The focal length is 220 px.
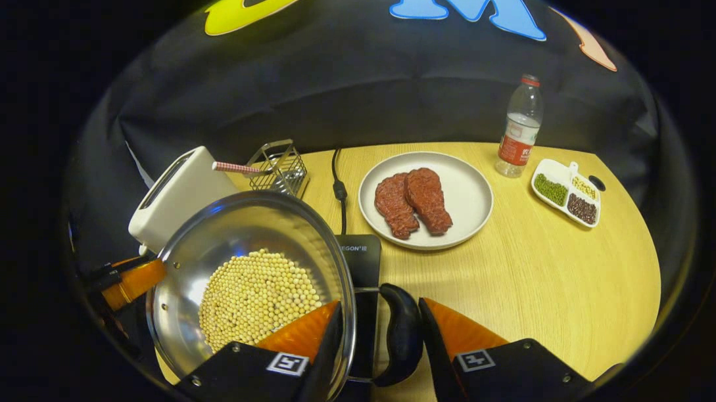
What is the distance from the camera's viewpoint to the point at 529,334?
0.446 ft

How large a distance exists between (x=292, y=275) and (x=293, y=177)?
256 mm

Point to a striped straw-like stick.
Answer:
[237,167]

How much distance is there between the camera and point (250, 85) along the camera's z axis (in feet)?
1.112

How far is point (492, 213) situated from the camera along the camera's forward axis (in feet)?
0.918

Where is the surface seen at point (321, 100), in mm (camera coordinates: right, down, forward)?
(-79, -234, 387)

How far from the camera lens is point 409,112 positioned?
0.402 m

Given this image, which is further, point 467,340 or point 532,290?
point 532,290

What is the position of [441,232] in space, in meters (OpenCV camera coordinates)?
(0.111, 0.047, 0.263)

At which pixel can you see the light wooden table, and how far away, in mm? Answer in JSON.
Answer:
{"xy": [545, 285], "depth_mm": 172}

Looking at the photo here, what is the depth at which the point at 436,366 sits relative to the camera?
2.60 inches

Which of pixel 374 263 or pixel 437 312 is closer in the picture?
pixel 437 312

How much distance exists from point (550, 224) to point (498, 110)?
0.978 ft

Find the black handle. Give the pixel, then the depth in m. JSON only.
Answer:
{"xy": [402, 335], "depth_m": 0.097}

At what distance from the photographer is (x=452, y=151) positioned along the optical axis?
1.345 feet

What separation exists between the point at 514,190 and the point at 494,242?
13.6cm

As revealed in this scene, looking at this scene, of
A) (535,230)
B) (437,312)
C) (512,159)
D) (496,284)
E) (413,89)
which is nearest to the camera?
(437,312)

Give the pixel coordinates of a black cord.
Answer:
[339,187]

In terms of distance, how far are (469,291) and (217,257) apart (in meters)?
0.312

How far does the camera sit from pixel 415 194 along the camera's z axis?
0.979ft

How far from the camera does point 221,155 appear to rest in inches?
17.98

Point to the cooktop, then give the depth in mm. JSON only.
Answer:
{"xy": [361, 259], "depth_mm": 198}
